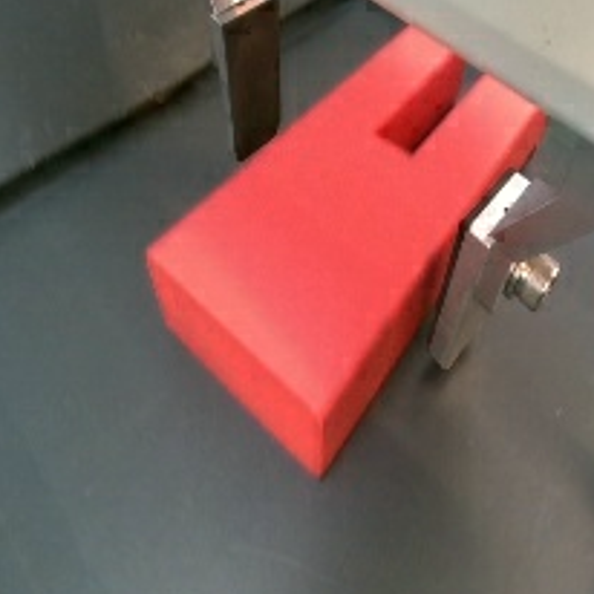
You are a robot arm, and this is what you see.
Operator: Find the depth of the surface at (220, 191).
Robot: 13.8 centimeters
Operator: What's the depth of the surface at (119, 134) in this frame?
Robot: 20.0 centimeters
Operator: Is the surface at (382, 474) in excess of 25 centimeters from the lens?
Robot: nope
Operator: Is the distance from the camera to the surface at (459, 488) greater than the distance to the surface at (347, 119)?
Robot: nope
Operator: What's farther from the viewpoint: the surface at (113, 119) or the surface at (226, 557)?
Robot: the surface at (113, 119)
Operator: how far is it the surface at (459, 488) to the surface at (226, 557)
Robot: 6.0 centimeters
